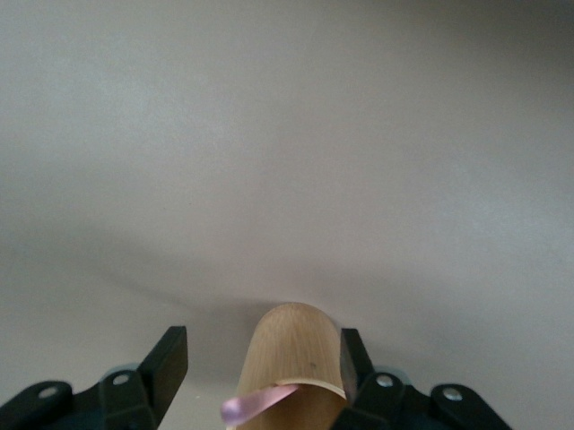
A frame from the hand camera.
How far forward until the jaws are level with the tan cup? 6.8 centimetres
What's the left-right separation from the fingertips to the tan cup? right by 1.6 centimetres
